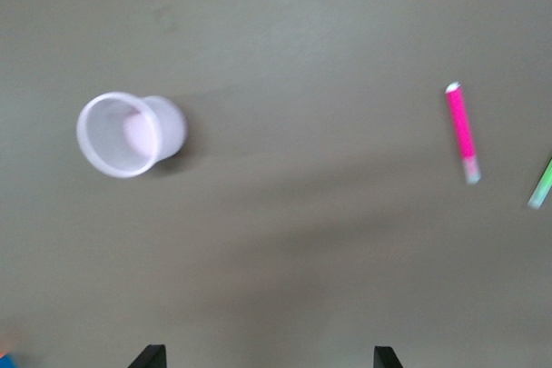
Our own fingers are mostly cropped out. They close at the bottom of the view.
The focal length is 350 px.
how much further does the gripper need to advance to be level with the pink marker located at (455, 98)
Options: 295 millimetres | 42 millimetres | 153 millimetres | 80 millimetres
295 millimetres
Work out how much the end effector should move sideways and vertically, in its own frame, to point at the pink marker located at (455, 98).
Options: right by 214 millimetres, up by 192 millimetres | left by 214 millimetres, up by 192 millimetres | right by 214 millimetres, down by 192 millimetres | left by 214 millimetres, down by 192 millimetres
right by 214 millimetres, up by 192 millimetres
